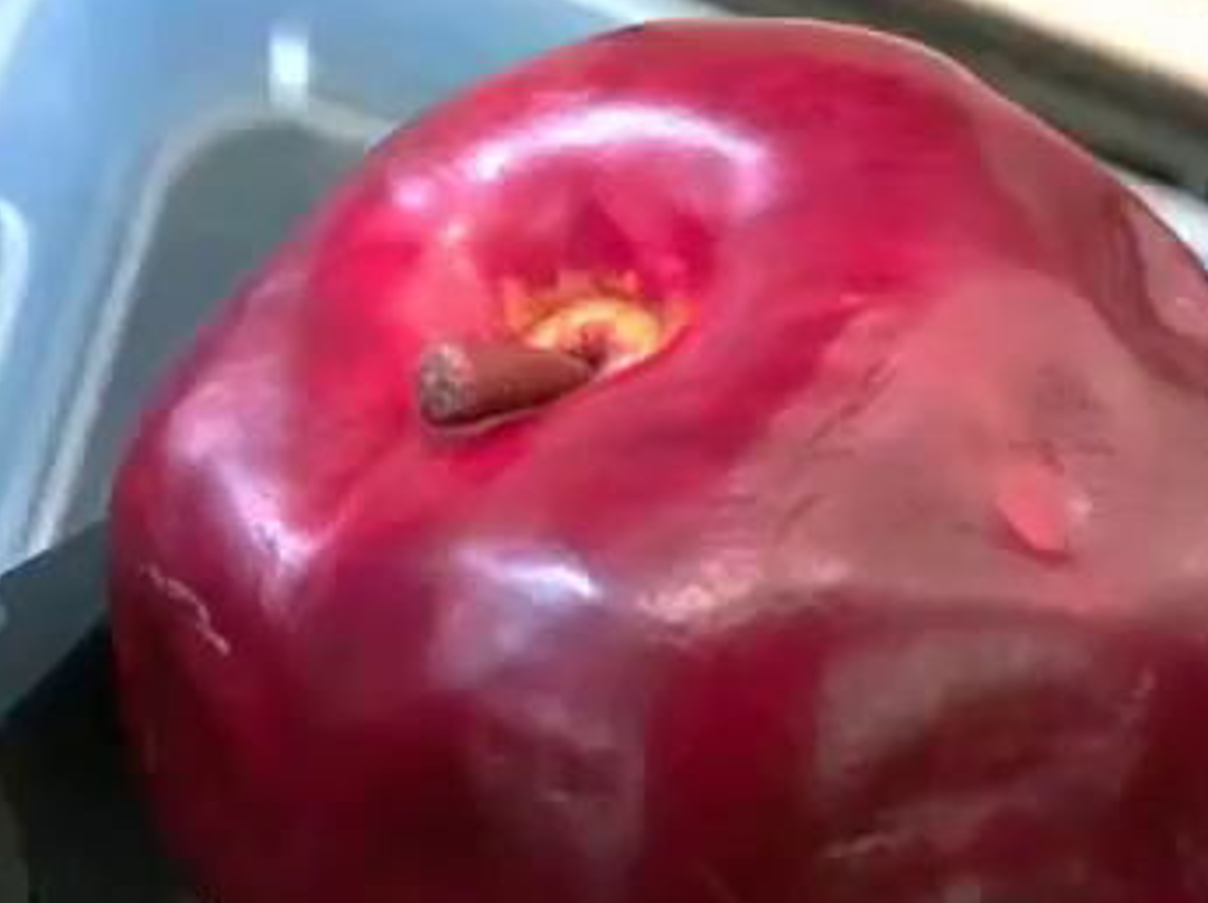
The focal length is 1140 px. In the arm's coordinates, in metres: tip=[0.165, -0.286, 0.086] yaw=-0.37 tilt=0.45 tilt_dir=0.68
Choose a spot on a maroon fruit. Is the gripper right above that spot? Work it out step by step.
Maroon fruit: pixel (726, 488)
Going straight down, the gripper lands at: (699, 509)
Offset right in the picture ≈ -0.015 m, after correcting for the viewing angle (in raw pixels, the point is right of the landing spot)
Offset up in the picture ≈ 0.008 m
Picture right, in the arm's axes = (cos(yaw), sin(yaw)) = (cos(-0.37), sin(-0.37)) = (0.932, -0.362)
Picture up, in the arm's axes = (-sin(yaw), cos(yaw)) = (0.362, 0.932)
Move = offset right × picture right + offset up × picture up = -0.015 × (0.932, -0.362) + 0.008 × (0.362, 0.932) = (-0.011, 0.013) m
Target = tip + move = (0.165, -0.286) + (-0.011, 0.013) = (0.154, -0.273) m
Length of the move = √((-0.011)² + 0.013²) = 0.017 m
Lined up (within 0.02 m)? 0.017 < 0.02, so yes
